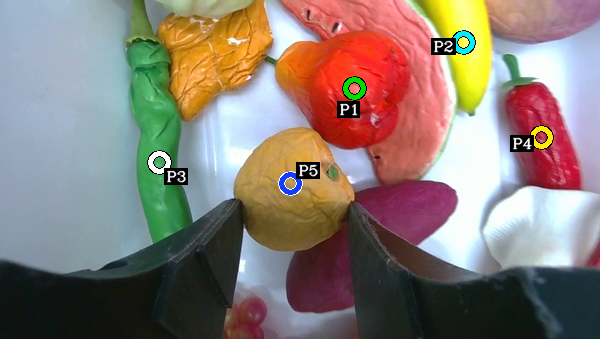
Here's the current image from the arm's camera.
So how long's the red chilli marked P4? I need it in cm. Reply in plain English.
Roughly 8.7 cm at its longest.

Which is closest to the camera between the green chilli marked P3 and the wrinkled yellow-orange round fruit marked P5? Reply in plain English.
The closer one is the wrinkled yellow-orange round fruit.

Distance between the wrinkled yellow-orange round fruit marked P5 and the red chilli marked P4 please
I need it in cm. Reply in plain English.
Roughly 15.9 cm.

